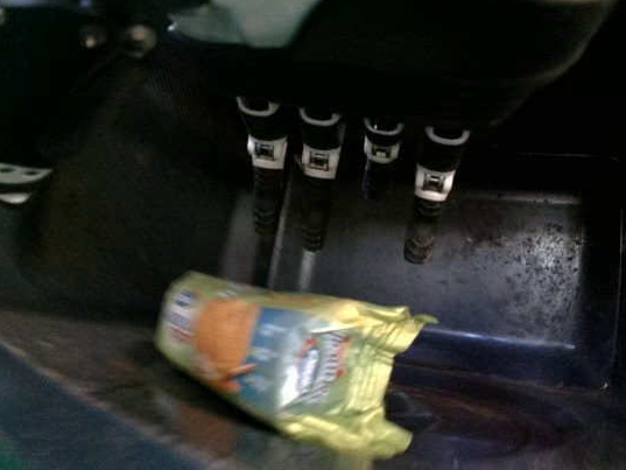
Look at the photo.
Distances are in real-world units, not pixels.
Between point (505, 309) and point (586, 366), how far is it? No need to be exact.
approximately 3 inches
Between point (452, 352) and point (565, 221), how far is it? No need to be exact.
approximately 5 inches
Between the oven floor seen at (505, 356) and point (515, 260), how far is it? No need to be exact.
approximately 3 inches
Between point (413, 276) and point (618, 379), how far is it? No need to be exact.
approximately 7 inches
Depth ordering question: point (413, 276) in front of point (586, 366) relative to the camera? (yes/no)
no
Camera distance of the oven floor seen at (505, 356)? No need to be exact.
approximately 12 inches
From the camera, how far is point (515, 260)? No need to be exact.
approximately 12 inches
